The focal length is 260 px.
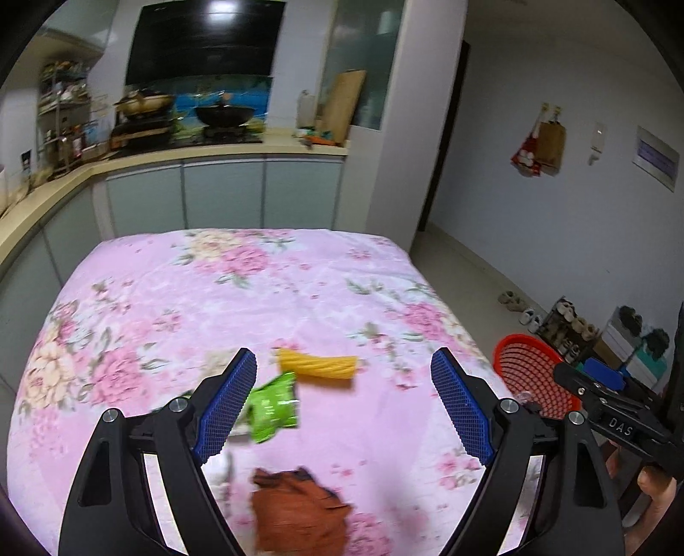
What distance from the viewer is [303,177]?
3.738 feet

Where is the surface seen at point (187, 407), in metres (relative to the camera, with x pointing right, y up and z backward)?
(-0.050, -0.040, -0.068)

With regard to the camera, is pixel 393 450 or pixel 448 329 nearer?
pixel 393 450

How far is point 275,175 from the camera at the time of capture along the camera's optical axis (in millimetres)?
1068

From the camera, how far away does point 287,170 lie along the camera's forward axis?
1.080 metres

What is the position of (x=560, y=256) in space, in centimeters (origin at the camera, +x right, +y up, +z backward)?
(158.9, 19.7, -141.2)

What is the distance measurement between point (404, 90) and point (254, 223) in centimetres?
87.8

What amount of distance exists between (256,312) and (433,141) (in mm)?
1077

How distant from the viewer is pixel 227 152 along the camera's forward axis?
2.991 ft

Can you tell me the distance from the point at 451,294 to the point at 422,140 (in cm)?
107.7

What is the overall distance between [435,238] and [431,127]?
5.256 feet

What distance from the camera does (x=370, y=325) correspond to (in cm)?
34.2

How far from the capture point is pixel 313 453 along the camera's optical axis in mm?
198

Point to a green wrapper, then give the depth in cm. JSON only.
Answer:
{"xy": [273, 406], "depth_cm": 20.5}

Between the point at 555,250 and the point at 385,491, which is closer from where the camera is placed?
the point at 385,491

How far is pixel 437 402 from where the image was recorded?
0.257 meters

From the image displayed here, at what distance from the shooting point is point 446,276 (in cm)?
188.1

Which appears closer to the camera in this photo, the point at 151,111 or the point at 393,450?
the point at 393,450
